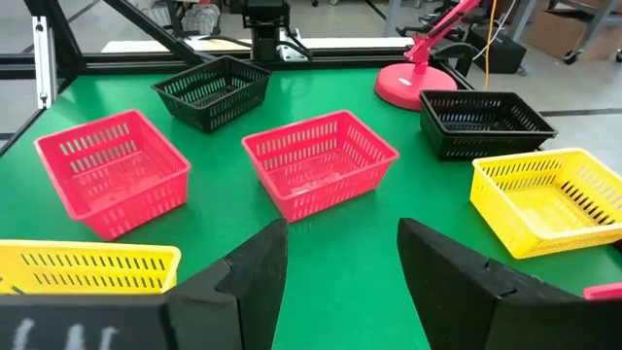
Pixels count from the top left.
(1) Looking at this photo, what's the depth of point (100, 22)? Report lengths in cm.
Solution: Around 281.5cm
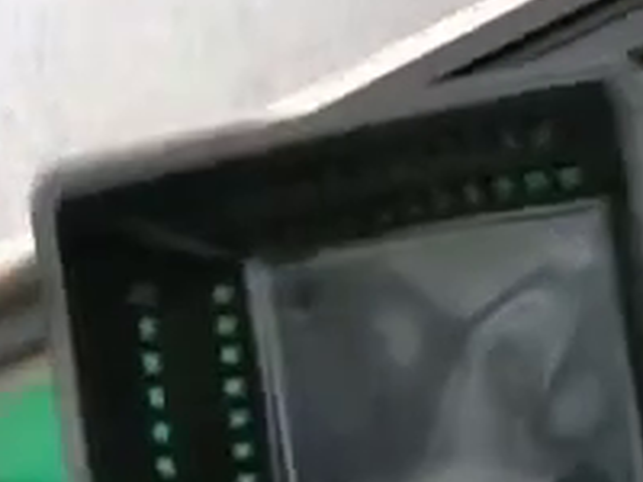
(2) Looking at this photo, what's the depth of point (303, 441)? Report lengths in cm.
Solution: Around 22.3cm
